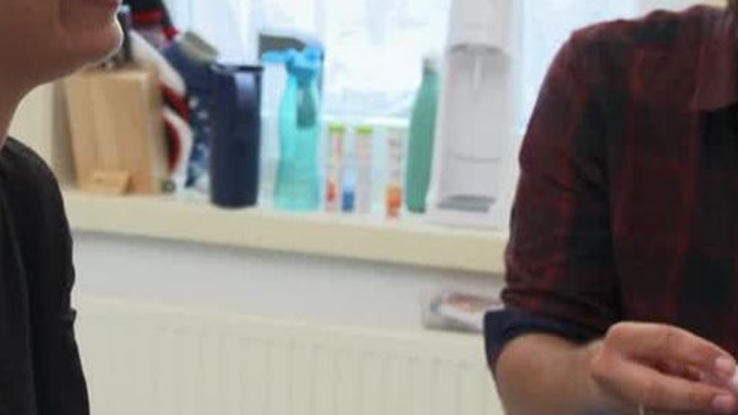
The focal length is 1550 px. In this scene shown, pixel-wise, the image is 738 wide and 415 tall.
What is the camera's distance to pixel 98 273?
2829 millimetres

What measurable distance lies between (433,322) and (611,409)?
1.21m

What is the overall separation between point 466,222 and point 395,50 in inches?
15.6

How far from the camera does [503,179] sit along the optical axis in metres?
2.59

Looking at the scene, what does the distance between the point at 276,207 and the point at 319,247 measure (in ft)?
0.45

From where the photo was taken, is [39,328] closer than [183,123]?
Yes

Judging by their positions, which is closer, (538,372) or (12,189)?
(12,189)

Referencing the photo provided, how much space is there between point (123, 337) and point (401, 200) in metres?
0.55

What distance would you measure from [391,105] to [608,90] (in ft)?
3.73

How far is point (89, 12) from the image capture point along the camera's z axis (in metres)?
1.08

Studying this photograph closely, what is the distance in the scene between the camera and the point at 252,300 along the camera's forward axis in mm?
2736

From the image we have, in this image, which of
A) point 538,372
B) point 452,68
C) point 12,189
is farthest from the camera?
point 452,68

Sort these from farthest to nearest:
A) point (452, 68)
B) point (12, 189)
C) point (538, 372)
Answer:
point (452, 68), point (538, 372), point (12, 189)

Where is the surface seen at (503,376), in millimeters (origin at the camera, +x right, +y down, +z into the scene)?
(139, 175, 1628)

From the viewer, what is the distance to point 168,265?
278cm

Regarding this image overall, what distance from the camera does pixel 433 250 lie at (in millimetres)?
2544

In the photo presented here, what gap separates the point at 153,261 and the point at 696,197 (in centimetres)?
134

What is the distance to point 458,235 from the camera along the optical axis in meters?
2.53

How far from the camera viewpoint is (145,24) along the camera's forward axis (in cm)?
276

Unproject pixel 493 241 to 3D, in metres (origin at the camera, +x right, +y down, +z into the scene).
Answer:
(0.20, 0.05, 2.50)

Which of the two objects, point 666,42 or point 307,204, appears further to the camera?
point 307,204

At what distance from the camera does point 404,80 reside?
2.82 meters

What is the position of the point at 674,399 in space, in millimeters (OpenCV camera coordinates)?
(249, 156, 1298)
